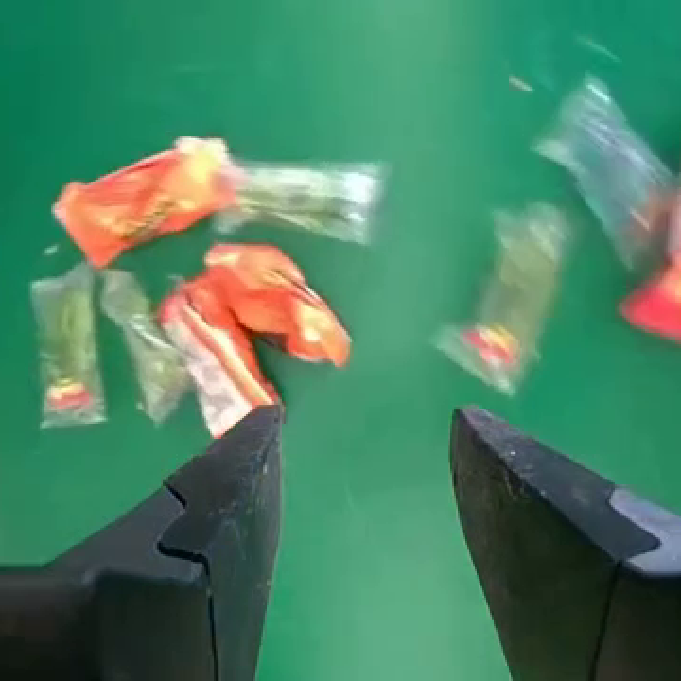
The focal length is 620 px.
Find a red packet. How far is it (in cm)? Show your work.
Pixel: (148, 199)
Edge pixels: (69, 232), (226, 161)
Size in the image = sqrt((226 - 69)**2 + (232 - 161)**2) = 172 px
True size ~ 8.0 cm
Distance = focal length * true size / size in the image = 620 * 8.0 / 172 = 28.8 cm
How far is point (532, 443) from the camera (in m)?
0.09
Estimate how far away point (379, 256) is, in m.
0.27
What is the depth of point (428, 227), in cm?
26.6
